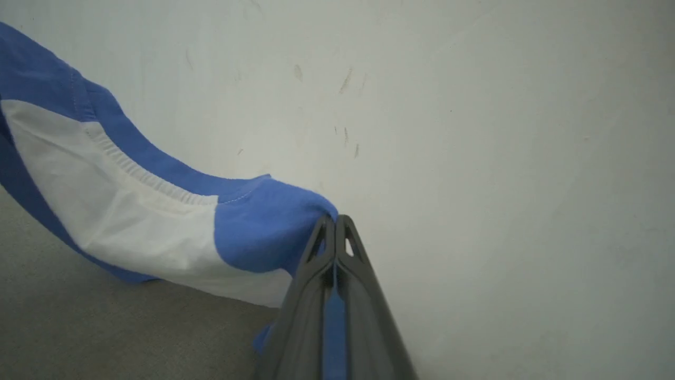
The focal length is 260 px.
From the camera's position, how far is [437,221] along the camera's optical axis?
0.269 metres

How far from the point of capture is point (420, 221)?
0.910ft

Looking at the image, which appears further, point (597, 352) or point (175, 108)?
point (175, 108)

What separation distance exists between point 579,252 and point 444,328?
0.536ft

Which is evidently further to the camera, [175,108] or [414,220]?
[175,108]

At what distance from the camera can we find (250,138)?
1.128ft

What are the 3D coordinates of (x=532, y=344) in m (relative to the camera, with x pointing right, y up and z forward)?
(0.208, -0.164, 0.264)

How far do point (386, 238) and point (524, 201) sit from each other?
140 millimetres

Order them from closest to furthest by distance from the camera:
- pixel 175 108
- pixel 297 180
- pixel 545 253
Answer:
pixel 545 253
pixel 297 180
pixel 175 108

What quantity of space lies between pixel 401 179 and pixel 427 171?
0.090 feet

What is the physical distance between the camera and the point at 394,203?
0.284m

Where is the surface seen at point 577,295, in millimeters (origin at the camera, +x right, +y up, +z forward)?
(225, -98, 231)

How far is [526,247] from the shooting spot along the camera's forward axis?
0.789 feet

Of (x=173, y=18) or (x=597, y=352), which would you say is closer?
(x=597, y=352)

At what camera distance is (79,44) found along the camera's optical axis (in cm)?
45.2

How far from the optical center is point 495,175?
0.246 metres

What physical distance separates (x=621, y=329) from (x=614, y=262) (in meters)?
0.070

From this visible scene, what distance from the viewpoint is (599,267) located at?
218 mm

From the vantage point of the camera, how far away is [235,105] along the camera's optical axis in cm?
33.7

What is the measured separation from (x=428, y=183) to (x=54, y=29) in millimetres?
749

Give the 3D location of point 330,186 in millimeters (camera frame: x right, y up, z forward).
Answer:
(-6, 3, 314)

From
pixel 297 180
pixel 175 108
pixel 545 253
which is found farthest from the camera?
pixel 175 108

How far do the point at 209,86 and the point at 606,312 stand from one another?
1.638ft
